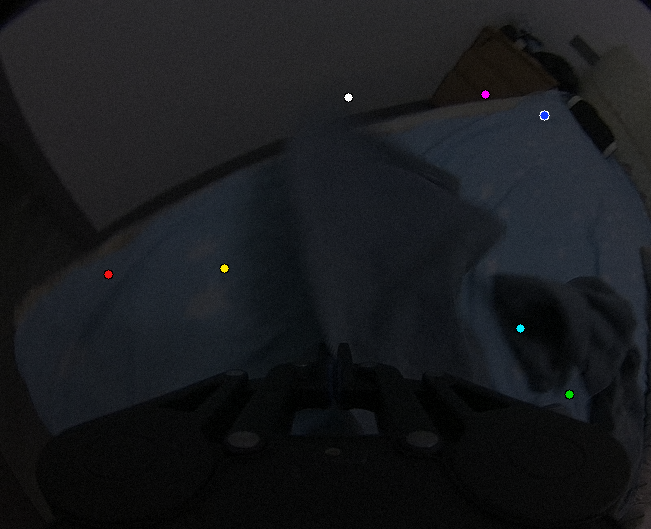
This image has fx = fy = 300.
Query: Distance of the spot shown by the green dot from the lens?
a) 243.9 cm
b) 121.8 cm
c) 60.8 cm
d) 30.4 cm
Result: d) 30.4 cm
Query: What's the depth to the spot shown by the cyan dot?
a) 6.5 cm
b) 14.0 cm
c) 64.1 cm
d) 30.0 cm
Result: d) 30.0 cm
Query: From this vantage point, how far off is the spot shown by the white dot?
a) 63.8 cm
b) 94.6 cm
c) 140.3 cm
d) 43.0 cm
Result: b) 94.6 cm
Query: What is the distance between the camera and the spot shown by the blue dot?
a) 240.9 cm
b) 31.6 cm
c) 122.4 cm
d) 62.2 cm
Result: d) 62.2 cm
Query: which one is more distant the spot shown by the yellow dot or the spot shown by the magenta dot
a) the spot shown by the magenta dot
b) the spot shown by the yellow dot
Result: a) the spot shown by the magenta dot
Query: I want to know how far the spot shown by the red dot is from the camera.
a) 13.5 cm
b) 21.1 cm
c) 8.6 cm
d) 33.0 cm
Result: b) 21.1 cm
